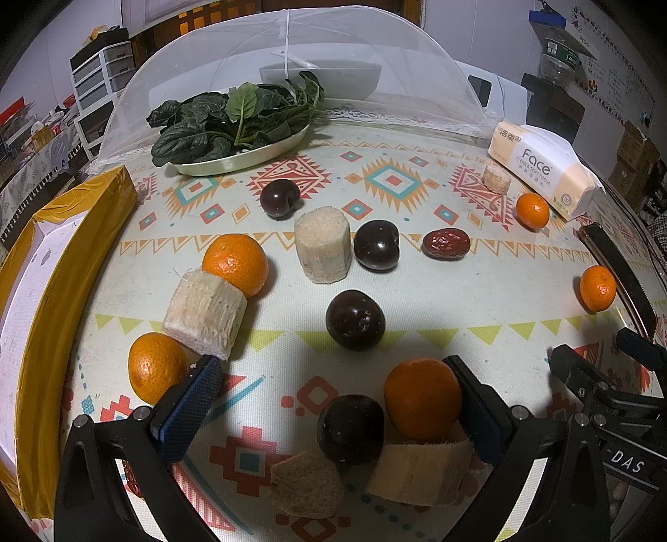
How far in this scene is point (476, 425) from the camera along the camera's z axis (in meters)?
0.070

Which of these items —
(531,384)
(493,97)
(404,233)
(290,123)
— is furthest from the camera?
(493,97)

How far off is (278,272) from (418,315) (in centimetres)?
8.3

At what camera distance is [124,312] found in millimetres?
130

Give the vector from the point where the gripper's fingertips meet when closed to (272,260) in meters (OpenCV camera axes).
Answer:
(-0.035, -0.048, 0.023)

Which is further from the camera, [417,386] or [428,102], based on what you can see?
[428,102]

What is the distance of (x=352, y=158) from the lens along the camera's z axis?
23.3 centimetres

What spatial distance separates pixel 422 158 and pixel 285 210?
170 mm

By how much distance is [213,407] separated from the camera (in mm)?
102

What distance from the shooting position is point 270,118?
0.626ft

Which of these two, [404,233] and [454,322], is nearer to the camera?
[454,322]

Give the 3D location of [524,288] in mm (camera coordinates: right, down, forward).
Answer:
(134, 4, 141)

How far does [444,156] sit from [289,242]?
0.216 meters

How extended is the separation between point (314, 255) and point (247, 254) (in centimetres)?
3.3

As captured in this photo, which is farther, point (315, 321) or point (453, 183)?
point (453, 183)

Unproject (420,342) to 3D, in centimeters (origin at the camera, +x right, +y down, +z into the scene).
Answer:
(4.5, 3.0, 12.2)

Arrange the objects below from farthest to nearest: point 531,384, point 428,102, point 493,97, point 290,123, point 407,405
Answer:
point 493,97
point 428,102
point 290,123
point 531,384
point 407,405

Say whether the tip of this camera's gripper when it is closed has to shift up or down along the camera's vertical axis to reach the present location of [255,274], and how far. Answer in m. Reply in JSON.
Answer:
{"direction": "up", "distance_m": 0.039}

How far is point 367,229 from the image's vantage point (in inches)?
5.45

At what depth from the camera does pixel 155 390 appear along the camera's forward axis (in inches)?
3.26

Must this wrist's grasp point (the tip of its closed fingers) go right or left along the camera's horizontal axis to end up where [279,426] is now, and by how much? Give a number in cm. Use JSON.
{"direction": "left", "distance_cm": 2.3}

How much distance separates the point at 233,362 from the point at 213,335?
0.025 metres

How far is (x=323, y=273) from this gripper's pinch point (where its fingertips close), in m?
0.040

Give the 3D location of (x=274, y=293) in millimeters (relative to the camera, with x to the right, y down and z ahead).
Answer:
(-32, 6, 139)

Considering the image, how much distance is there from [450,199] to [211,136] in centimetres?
22.9

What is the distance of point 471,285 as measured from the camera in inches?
5.61

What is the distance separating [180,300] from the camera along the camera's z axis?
9.7cm
